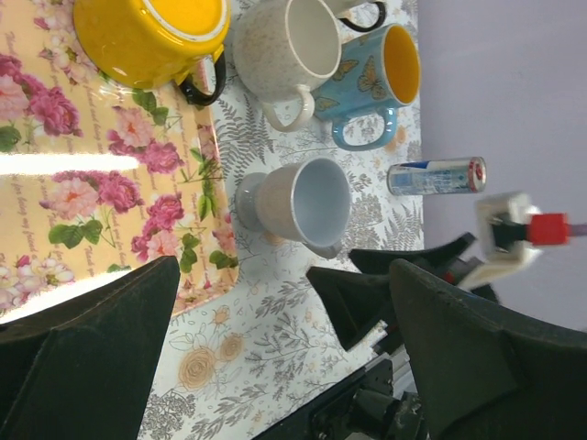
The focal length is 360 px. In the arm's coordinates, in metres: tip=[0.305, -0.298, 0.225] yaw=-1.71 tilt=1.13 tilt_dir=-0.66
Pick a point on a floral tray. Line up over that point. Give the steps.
Floral tray: pixel (113, 183)
Going straight down, the gripper lands at: (107, 249)
Offset right in the picture ≈ 0.003 m
Offset up in the picture ≈ 0.054 m
Picture right, in the arm's axes = (cos(yaw), sin(yaw)) = (cos(-1.71), sin(-1.71)) = (-0.139, -0.990)
Picture up, in the arm's axes = (-sin(yaw), cos(yaw)) = (0.990, -0.139)
Move = offset right × picture right + offset up × picture up = 0.003 × (-0.139, -0.990) + 0.054 × (0.990, -0.139) = (0.053, -0.010) m
Goal = tip + move = (0.305, -0.298) + (0.053, -0.010) = (0.358, -0.308) m
Length of the move = √(0.053² + (-0.010)²) = 0.054 m
Lined up to begin with (within 0.02 m)? 0.054 ≥ 0.02, so no
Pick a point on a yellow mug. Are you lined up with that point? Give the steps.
Yellow mug: pixel (148, 43)
Going straight down, the gripper lands at: (107, 249)
Offset right in the picture ≈ -0.004 m
Offset up in the picture ≈ 0.139 m
Picture right, in the arm's axes = (cos(yaw), sin(yaw)) = (cos(-1.71), sin(-1.71)) = (-0.139, -0.990)
Picture up, in the arm's axes = (-sin(yaw), cos(yaw)) = (0.990, -0.139)
Move = offset right × picture right + offset up × picture up = -0.004 × (-0.139, -0.990) + 0.139 × (0.990, -0.139) = (0.138, -0.015) m
Goal = tip + move = (0.305, -0.298) + (0.138, -0.015) = (0.443, -0.313) m
Length of the move = √(0.138² + (-0.015)²) = 0.139 m
Lined up (within 0.02 m)? 0.139 ≥ 0.02, so no
